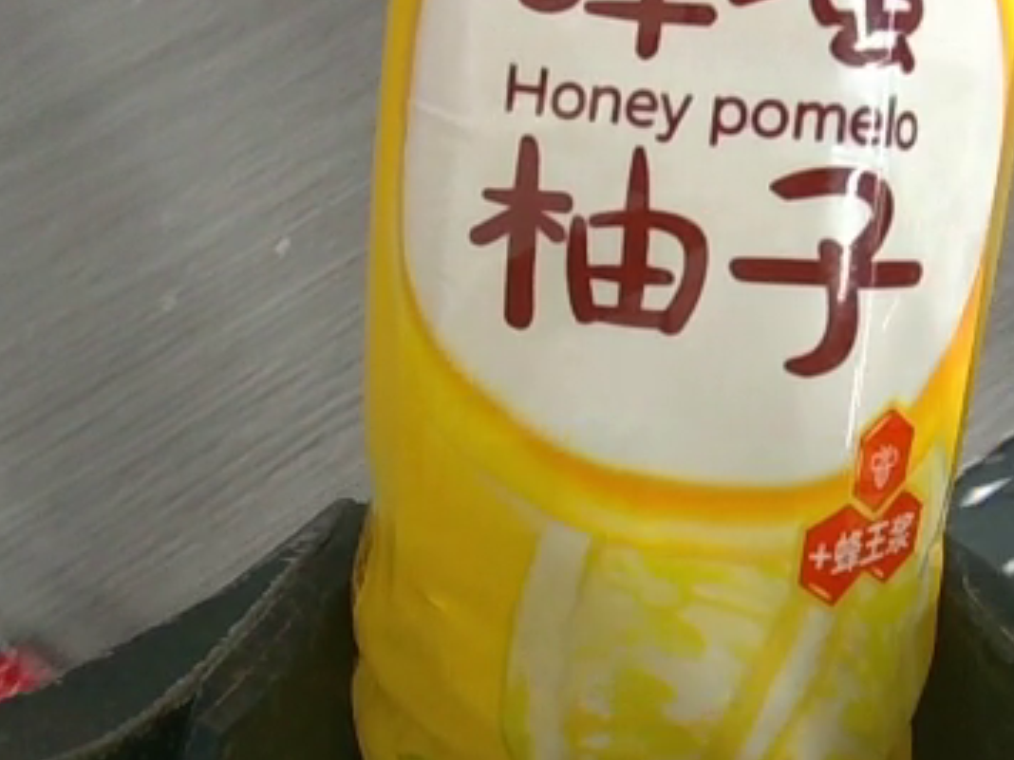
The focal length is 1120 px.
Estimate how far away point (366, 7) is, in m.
0.33
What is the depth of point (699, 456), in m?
0.09
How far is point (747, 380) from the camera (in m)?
0.09
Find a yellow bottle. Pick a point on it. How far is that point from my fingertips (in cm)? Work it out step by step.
Where the fingertips would meet: at (632, 539), depth ≈ 14.9 cm
Yellow bottle: at (716, 9), depth ≈ 8.0 cm
Ahead = object depth - fingertip depth = 8.0 - 14.9 = -6.9 cm
Right of the fingertips ≈ 0.8 cm
Down from the fingertips ≈ -4.6 cm
Distance = √(ahead² + right² + down²) = √((-6.9)² + 0.8² + (-4.6)²) = 8.3 cm
